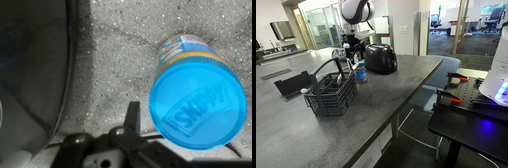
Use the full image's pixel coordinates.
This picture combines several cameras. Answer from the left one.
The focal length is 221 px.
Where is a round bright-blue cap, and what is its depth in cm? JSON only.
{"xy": [198, 105], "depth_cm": 16.1}
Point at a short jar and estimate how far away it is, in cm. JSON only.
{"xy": [178, 46], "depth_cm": 20.7}
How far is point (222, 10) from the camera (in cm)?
26.1
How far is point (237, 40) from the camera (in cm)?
27.4
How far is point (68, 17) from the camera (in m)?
0.226
